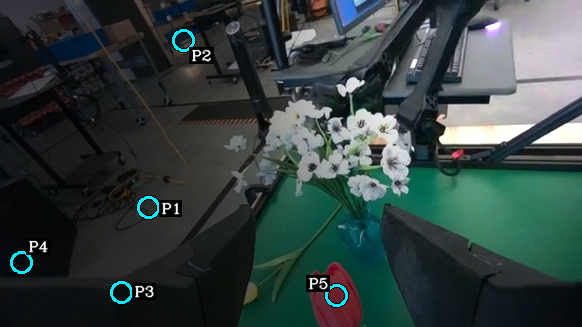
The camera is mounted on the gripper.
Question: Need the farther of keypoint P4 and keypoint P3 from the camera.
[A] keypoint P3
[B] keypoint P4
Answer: B

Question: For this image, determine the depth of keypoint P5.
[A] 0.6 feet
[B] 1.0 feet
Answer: A

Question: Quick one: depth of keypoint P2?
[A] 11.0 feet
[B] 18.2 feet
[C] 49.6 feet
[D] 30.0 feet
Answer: B

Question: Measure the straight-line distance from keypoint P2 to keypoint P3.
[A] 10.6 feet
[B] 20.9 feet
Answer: B

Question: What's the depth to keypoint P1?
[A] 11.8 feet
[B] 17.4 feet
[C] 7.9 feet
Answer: C

